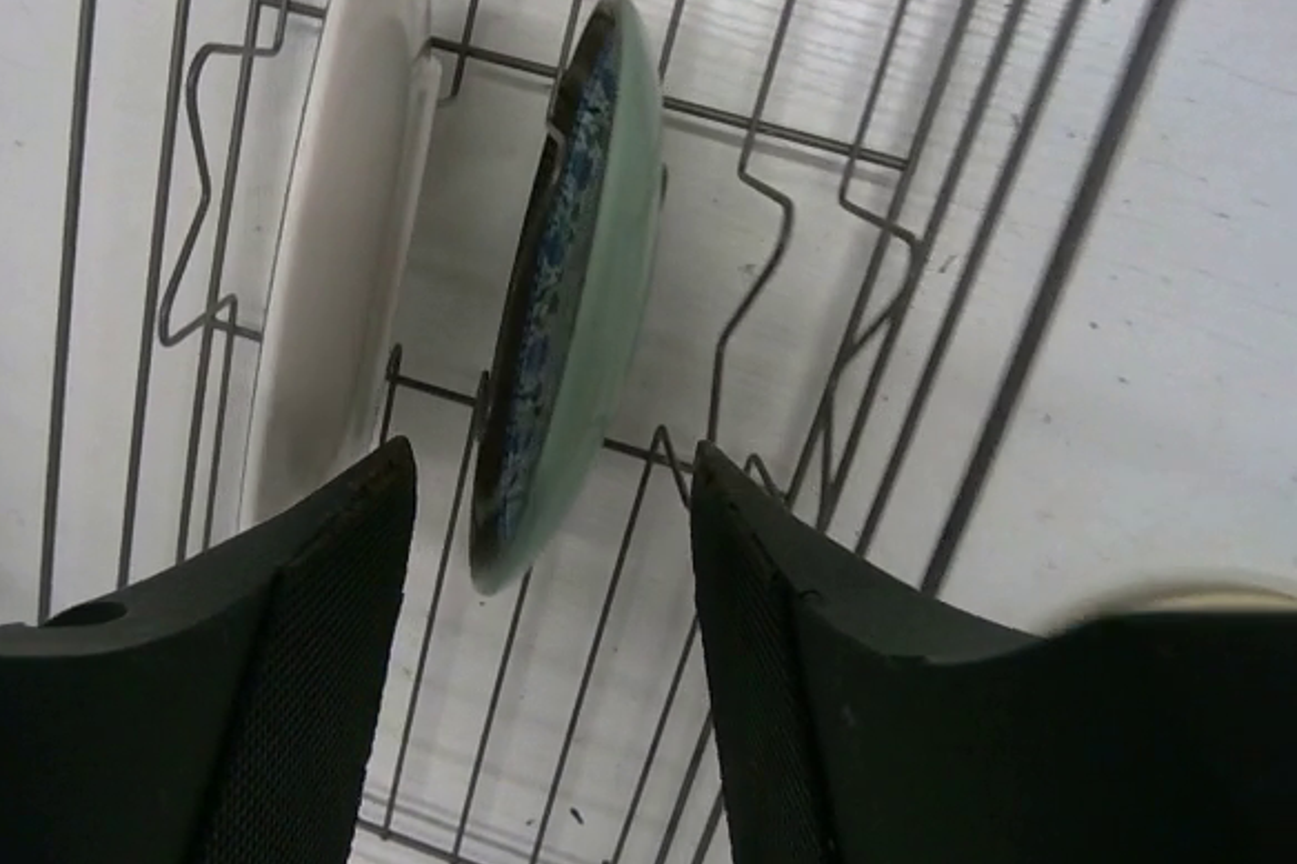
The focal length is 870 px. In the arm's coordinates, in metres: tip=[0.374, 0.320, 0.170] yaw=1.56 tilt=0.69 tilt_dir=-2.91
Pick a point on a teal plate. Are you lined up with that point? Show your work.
Teal plate: pixel (578, 285)
Going straight down, the gripper lands at: (586, 415)
Gap right in the image ≈ 0.000 m
Gap up in the image ≈ 0.028 m
Image right, in the arm's axes = (cos(yaw), sin(yaw)) = (cos(1.56), sin(1.56)) = (0.011, 1.000)
Image up, in the arm's axes = (-sin(yaw), cos(yaw)) = (-1.000, 0.011)
Move = gap right × image right + gap up × image up = 0.000 × (0.011, 1.000) + 0.028 × (-1.000, 0.011) = (-0.028, 0.000) m
Goal = tip + move = (0.374, 0.320) + (-0.028, 0.000) = (0.346, 0.320) m
Distance to move = √((-0.028)² + 0.000²) = 0.028 m
Lined up (within 0.02 m)? 0.028 ≥ 0.02, so no
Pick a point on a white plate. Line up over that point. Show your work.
White plate: pixel (352, 196)
Going straight down, the gripper lands at: (586, 415)
Gap right in the image ≈ -0.042 m
Gap up in the image ≈ 0.045 m
Image right, in the arm's axes = (cos(yaw), sin(yaw)) = (cos(1.56), sin(1.56)) = (0.011, 1.000)
Image up, in the arm's axes = (-sin(yaw), cos(yaw)) = (-1.000, 0.011)
Move = gap right × image right + gap up × image up = -0.042 × (0.011, 1.000) + 0.045 × (-1.000, 0.011) = (-0.045, -0.042) m
Goal = tip + move = (0.374, 0.320) + (-0.045, -0.042) = (0.329, 0.278) m
Distance to move = √((-0.045)² + (-0.042)²) = 0.062 m
Lined up to begin with (within 0.02 m)? 0.062 ≥ 0.02, so no
